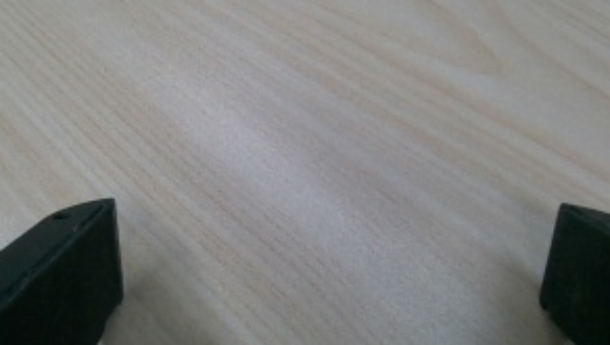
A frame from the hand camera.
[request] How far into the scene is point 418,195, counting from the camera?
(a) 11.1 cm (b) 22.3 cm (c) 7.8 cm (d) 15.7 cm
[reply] a
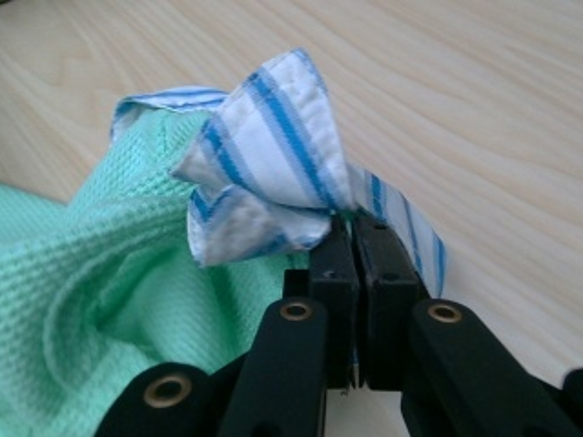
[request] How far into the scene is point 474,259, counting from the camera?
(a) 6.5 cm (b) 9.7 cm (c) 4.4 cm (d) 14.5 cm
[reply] d
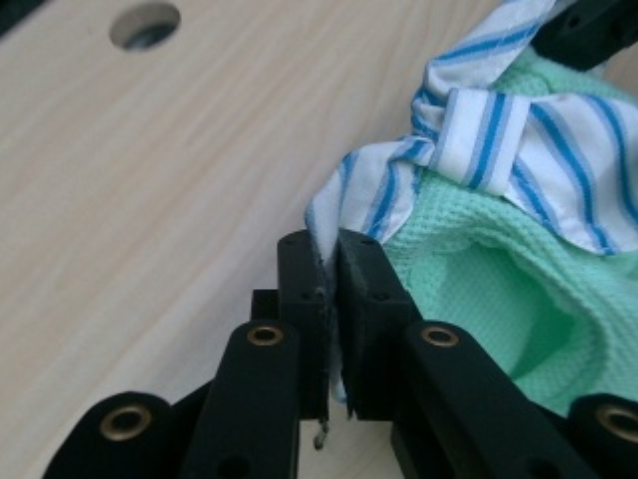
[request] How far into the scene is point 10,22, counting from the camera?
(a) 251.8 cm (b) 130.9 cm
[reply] b
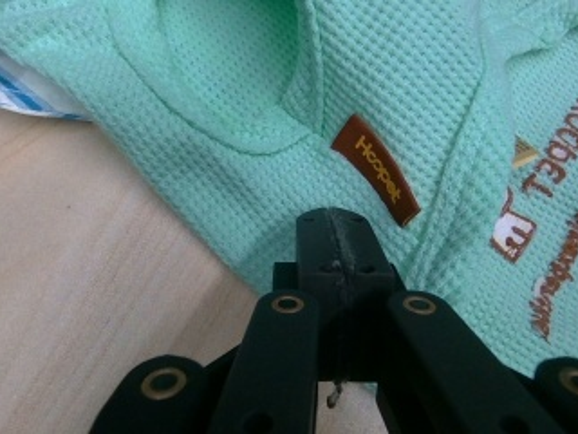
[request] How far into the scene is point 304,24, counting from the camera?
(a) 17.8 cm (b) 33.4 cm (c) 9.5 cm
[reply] c
